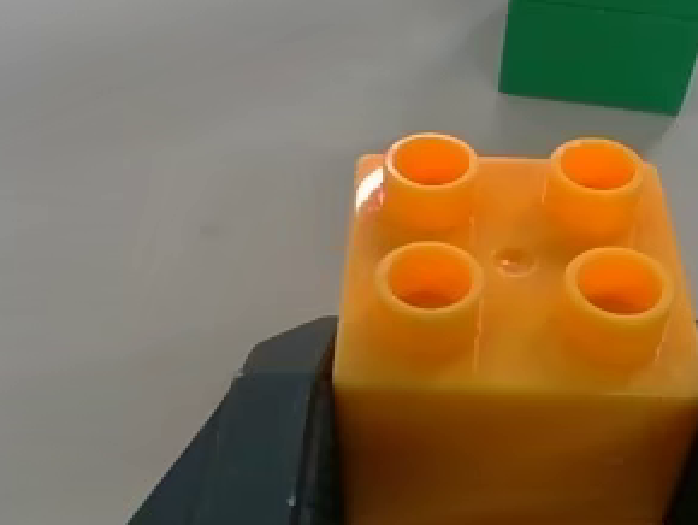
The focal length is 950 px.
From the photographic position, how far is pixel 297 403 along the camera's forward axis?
7.5cm

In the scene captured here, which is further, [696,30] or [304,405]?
[696,30]

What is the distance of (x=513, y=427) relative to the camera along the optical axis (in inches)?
3.09

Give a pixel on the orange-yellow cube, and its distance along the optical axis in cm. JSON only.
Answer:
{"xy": [516, 405], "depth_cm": 7.6}

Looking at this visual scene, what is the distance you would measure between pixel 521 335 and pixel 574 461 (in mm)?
13

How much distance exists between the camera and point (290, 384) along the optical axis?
7.8cm

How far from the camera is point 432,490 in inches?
3.40

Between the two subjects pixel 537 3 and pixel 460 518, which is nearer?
pixel 460 518

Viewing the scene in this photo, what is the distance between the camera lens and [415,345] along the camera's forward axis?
0.076 m

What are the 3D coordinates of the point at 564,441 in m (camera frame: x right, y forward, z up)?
(0.018, 0.080, -0.015)

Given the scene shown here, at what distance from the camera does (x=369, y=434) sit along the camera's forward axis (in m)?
0.080

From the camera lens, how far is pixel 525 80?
0.158 m

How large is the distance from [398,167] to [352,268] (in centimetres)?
1.6

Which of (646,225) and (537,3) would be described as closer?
(646,225)

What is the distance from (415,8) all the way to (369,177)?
8.1 cm

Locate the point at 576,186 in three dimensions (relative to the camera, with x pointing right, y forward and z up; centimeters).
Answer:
(2.1, 8.7, 0.7)

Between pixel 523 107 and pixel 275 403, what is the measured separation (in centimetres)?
9.7

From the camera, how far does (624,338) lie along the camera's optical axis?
7.4cm
